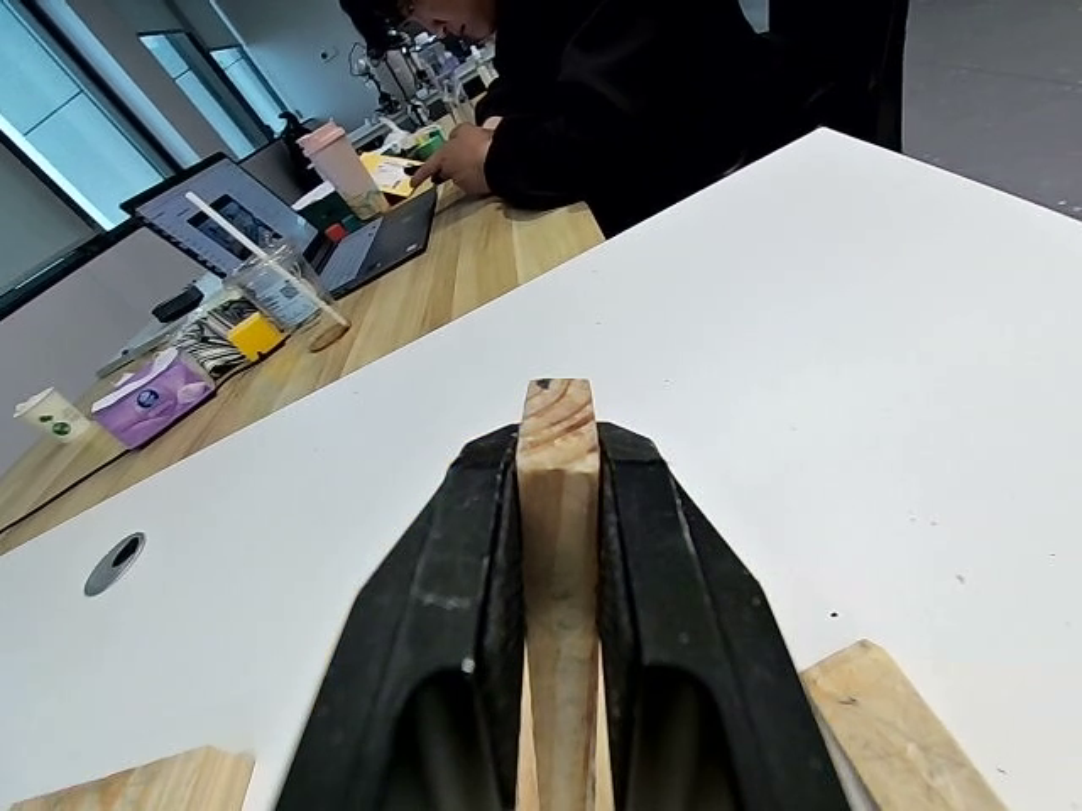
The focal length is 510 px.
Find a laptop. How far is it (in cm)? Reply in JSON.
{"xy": [389, 240], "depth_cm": 87.6}
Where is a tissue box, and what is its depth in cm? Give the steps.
Location: (153, 397)
Endpoints: (133, 375), (169, 424)
Apparent span = sqrt((169 - 133)**2 + (424 - 375)**2) = 61 px
Physical span ~ 8.6 cm
Depth = focal length * physical span / apparent span = 510 * 8.6 / 61 = 71.9 cm
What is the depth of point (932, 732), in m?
0.135
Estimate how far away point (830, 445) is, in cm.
21.9
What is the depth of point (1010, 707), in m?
0.136
